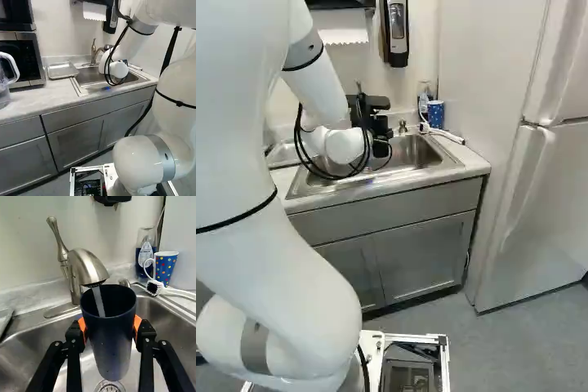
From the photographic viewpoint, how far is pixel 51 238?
14.80 inches

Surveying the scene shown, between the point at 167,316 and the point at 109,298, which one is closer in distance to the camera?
the point at 109,298

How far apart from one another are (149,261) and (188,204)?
21.5 cm

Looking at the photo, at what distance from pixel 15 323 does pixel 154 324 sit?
0.520 meters

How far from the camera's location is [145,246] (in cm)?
40.8

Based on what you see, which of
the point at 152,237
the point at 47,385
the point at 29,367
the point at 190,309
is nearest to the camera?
the point at 47,385

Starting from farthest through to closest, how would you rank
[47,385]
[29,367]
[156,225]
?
[156,225] > [29,367] > [47,385]

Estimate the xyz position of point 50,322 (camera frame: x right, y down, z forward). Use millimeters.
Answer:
(-158, 98, 346)

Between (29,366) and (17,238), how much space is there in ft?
1.410

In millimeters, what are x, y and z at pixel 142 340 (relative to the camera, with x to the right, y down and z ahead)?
(56, 59, 115)

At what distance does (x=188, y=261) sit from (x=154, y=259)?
0.399 feet

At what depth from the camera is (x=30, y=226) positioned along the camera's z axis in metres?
0.348

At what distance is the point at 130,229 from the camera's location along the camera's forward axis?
0.437 m

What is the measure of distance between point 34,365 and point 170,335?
1.637 ft

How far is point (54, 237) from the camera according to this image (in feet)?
1.239

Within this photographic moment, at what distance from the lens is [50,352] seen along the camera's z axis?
114 millimetres

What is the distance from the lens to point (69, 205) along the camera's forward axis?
35.0 centimetres

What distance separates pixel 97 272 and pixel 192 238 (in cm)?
40.4

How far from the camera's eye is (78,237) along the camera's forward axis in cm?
39.7

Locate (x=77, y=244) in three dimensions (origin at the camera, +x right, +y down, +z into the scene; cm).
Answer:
(-8.0, -19.6, 40.6)

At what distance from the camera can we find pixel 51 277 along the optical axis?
0.433 m

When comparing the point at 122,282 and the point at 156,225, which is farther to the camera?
the point at 156,225

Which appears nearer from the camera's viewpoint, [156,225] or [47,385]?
[47,385]
